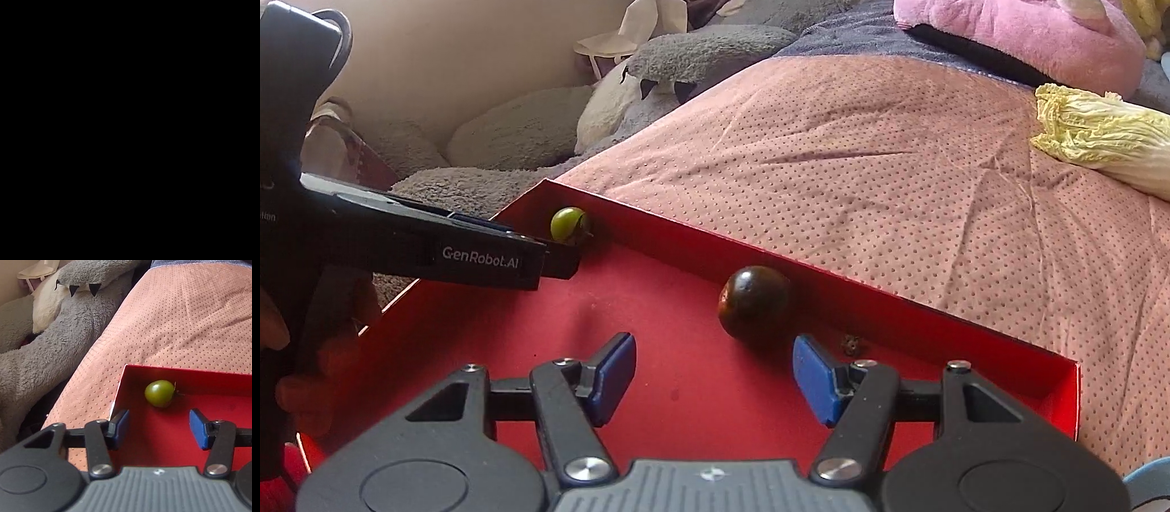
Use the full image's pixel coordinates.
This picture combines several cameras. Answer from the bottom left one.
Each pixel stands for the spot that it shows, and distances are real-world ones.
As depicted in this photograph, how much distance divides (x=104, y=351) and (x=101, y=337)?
0.173 feet

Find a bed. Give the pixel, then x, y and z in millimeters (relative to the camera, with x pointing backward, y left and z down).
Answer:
(210, 312), at (-266, -127, -111)

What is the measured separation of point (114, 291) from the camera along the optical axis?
0.652 metres

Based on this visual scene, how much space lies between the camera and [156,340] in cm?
24.5

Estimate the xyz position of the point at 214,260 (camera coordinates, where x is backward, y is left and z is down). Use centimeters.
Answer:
(-39.7, -22.0, -32.6)

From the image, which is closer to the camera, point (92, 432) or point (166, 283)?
point (92, 432)

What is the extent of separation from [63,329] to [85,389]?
1.492 ft

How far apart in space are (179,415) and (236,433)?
98 millimetres

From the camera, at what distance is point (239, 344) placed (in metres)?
0.229

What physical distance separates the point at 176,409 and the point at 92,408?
0.088 metres

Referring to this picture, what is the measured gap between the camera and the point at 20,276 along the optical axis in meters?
0.845

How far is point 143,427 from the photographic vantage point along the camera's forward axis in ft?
0.600

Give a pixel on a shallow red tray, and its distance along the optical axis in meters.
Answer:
(236, 378), 0.170 meters

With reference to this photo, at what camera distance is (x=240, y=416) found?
0.570 ft

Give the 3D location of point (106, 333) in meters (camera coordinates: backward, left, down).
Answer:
(-0.295, 0.031, -0.080)

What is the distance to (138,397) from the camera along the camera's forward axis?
19.9cm

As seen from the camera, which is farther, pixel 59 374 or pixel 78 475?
pixel 59 374

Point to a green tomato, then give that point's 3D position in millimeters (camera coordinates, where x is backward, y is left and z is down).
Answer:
[159,393], at (-177, -31, 7)

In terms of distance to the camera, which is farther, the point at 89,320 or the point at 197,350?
the point at 89,320

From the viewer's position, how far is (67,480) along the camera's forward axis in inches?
2.37

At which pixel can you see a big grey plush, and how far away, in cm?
[24, 350], 59.4 cm
